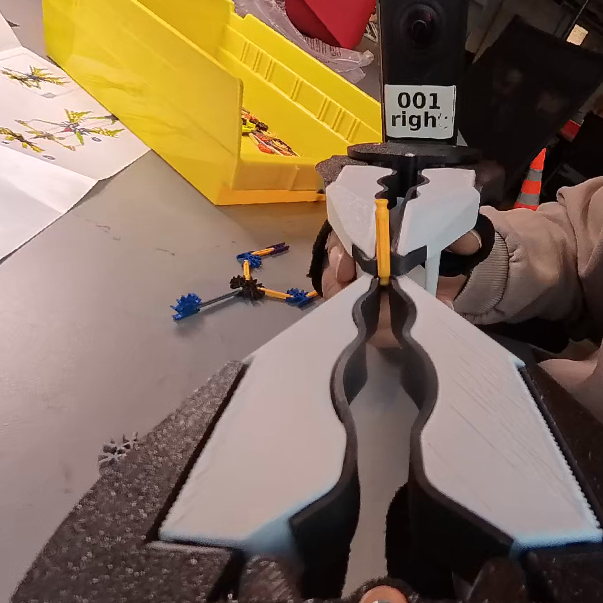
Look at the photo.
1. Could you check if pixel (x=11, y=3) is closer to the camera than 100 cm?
Yes
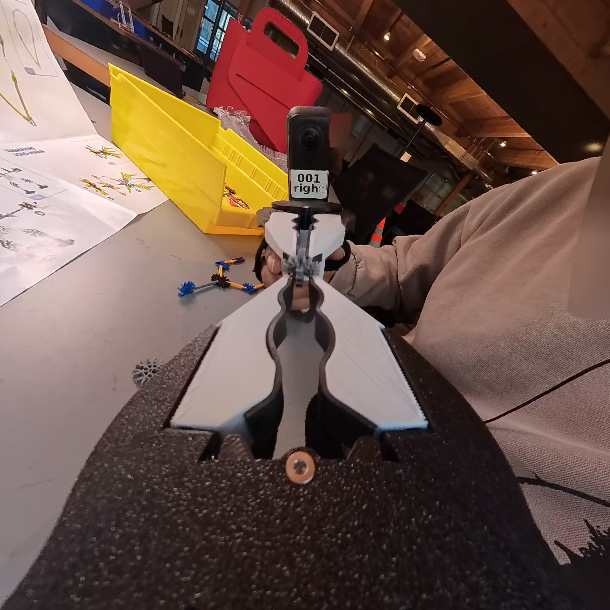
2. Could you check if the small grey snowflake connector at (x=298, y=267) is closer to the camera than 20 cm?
Yes
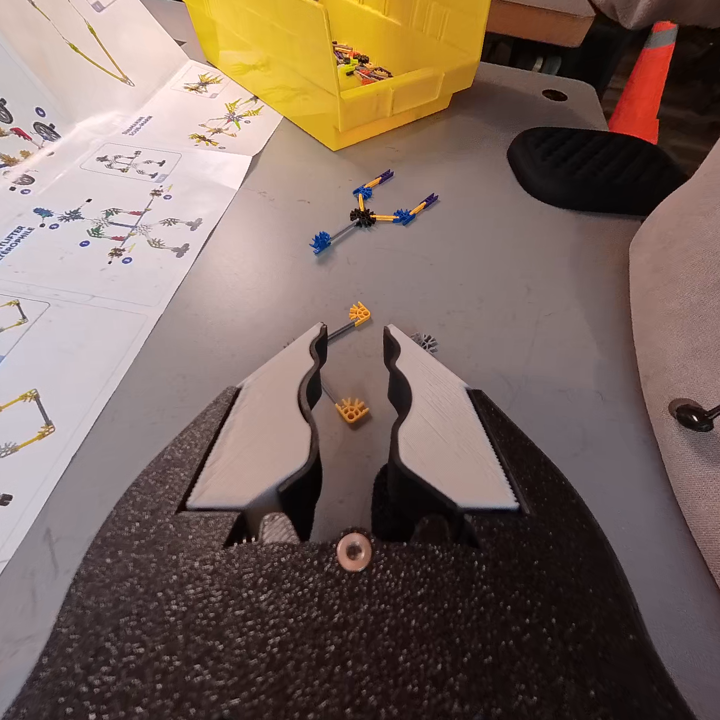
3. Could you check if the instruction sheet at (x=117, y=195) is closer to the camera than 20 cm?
No
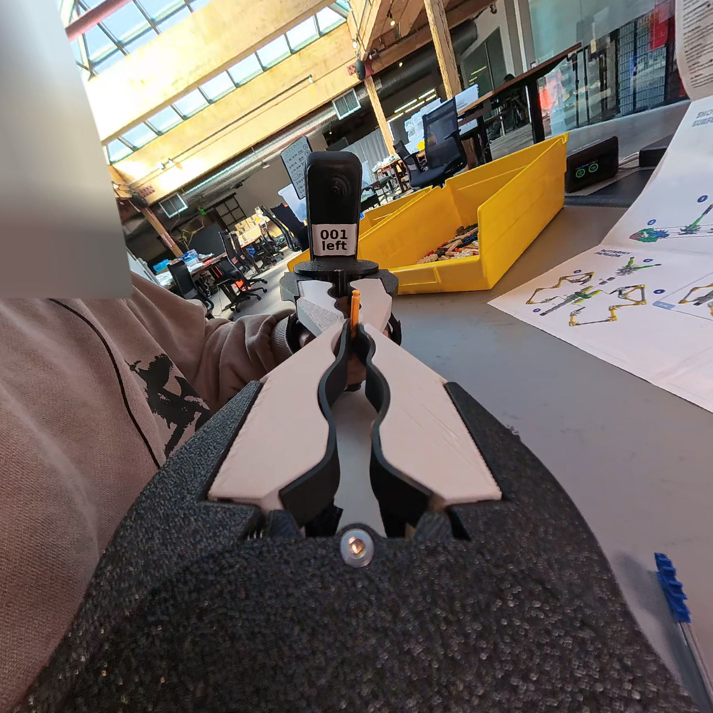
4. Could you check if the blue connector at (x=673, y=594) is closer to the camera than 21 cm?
Yes
